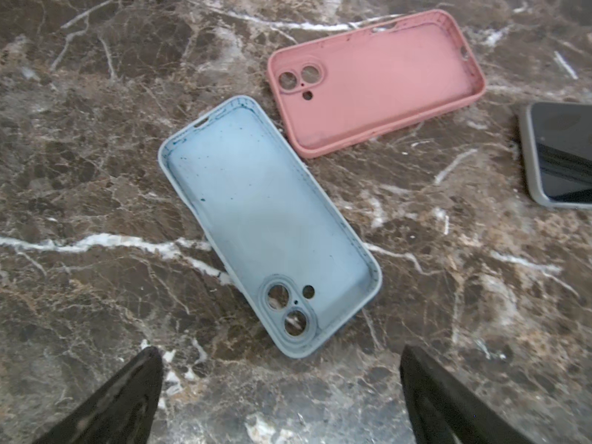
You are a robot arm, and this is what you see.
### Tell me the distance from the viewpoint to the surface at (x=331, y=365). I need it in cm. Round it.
15 centimetres

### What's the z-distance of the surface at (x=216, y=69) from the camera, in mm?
180 millimetres

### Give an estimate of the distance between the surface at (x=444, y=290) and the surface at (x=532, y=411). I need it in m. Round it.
0.08 metres

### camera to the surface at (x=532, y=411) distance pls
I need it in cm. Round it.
15 centimetres

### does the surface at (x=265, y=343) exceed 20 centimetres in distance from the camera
no

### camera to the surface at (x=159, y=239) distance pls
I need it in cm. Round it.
15 centimetres

